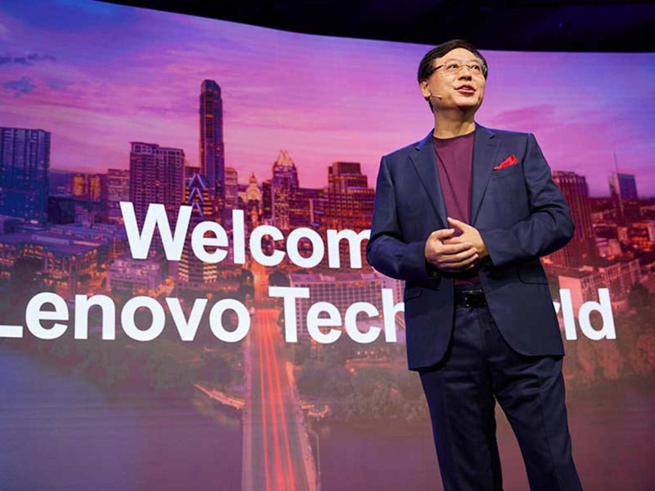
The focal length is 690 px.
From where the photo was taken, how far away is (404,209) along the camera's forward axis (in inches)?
67.8

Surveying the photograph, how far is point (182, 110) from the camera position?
3790mm

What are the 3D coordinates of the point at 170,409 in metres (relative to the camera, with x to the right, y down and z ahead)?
(-0.75, 0.79, 3.32)

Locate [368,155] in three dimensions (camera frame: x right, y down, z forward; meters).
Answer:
(0.24, -0.53, 4.08)

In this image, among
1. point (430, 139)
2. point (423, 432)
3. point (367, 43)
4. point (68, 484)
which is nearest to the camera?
point (430, 139)

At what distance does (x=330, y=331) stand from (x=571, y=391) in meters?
1.44

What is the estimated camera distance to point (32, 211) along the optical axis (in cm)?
342

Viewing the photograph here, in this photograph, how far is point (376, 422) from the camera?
11.8 feet

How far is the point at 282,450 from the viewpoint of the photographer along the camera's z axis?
11.2ft

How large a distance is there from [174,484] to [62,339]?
0.86 meters

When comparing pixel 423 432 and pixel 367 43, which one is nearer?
pixel 423 432

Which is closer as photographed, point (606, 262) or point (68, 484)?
point (68, 484)

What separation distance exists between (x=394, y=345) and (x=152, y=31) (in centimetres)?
220

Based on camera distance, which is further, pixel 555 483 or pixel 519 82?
pixel 519 82

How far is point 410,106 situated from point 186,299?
1809mm

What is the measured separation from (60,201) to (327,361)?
5.23 feet

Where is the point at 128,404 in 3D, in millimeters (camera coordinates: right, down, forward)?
(-945, 755, 3276)

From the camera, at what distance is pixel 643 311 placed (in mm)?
4307

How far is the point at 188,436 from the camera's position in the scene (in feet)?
10.8

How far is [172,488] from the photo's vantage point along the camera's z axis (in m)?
3.21

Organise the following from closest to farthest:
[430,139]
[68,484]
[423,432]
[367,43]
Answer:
[430,139] → [68,484] → [423,432] → [367,43]

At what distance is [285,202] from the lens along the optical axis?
389 cm

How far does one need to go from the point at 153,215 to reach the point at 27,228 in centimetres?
61
